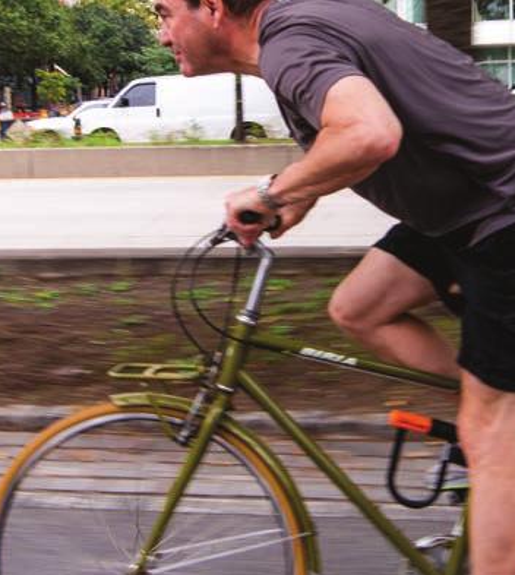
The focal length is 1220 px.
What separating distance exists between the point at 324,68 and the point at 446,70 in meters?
0.30

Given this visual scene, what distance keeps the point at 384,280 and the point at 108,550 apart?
925mm

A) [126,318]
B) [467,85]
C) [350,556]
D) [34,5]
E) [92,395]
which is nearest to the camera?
[467,85]

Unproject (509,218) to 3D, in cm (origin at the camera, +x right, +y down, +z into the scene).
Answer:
(55, -15, 264)

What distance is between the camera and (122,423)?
112 inches

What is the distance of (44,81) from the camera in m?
51.7

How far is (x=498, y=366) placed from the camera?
2.67 meters

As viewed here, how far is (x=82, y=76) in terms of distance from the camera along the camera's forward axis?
7877cm

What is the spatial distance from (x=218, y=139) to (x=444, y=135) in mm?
21388

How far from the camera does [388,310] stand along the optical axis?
2985mm

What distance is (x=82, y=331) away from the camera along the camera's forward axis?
6.68 m

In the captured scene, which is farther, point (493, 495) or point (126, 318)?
point (126, 318)

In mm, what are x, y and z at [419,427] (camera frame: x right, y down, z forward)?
(377, 326, 2879)

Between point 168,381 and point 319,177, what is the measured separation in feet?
2.18

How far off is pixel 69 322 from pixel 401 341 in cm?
411

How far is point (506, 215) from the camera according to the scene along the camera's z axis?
264 centimetres

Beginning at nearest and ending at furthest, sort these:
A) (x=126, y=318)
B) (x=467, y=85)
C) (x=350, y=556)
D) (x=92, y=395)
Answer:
(x=467, y=85) → (x=350, y=556) → (x=92, y=395) → (x=126, y=318)

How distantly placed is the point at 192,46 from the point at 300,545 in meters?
1.18

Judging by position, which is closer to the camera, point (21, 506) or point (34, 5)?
point (21, 506)

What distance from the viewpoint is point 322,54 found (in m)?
2.51

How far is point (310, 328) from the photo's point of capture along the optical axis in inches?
250

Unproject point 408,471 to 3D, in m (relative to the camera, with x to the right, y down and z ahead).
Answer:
(0.36, 0.44, 2.94)

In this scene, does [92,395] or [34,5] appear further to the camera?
[34,5]
